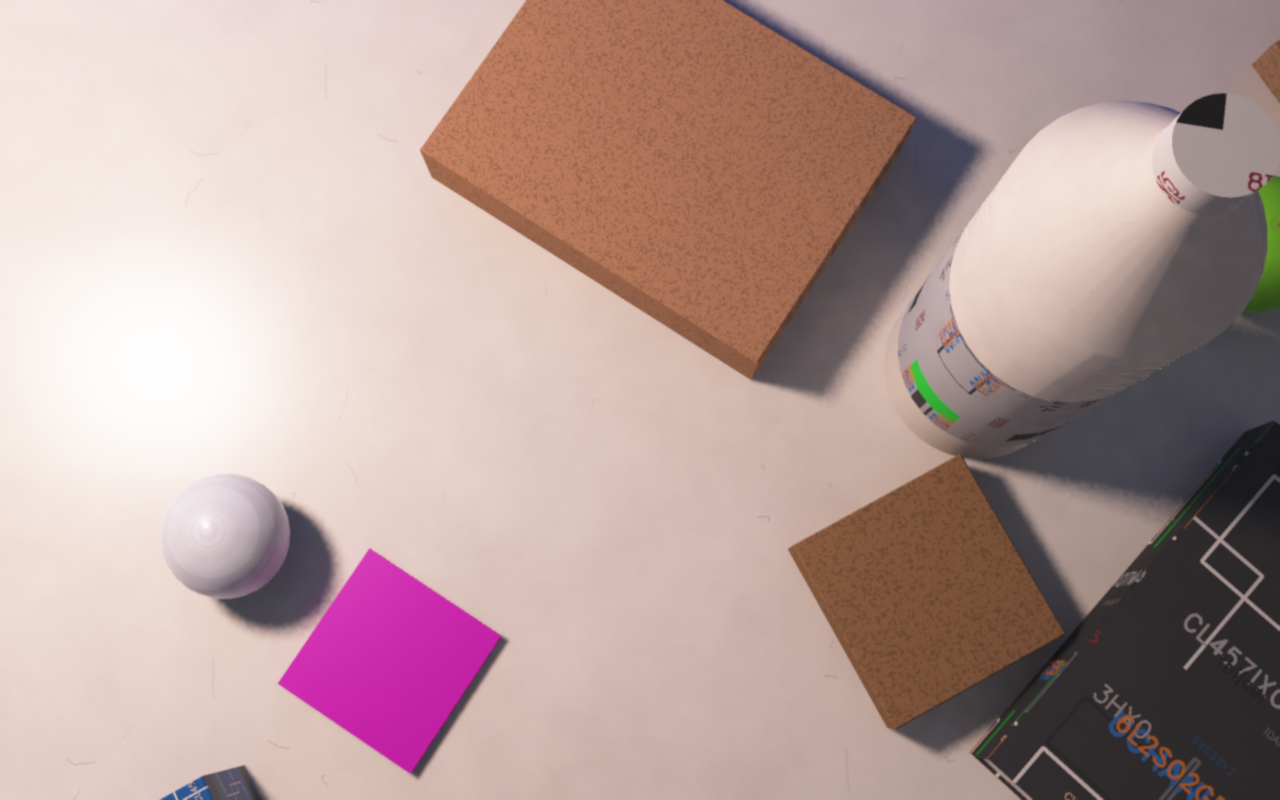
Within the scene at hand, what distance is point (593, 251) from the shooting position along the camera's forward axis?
67.7cm

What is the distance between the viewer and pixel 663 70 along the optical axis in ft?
2.271

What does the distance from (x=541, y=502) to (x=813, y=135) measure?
215 millimetres

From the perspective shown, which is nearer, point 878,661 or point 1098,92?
point 878,661

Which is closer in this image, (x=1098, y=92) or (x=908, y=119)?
(x=908, y=119)

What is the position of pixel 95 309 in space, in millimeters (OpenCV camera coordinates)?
(-265, -44, 715)

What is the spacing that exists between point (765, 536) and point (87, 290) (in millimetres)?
350

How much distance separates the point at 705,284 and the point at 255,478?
0.233m

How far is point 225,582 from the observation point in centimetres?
64.6

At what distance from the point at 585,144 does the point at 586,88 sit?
28 millimetres

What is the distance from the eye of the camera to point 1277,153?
1.319 ft

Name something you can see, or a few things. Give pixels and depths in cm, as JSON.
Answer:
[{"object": "bottle", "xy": [1086, 271], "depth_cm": 45.3}]

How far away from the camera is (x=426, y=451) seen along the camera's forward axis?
2.304 ft

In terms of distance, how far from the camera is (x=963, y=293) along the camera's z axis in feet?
1.754

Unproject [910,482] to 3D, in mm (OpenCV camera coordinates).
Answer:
(124, 38, 674)

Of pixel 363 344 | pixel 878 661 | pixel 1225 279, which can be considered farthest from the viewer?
pixel 363 344

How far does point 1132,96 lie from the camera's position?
73.3 centimetres

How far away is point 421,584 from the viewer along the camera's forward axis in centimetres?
68.6
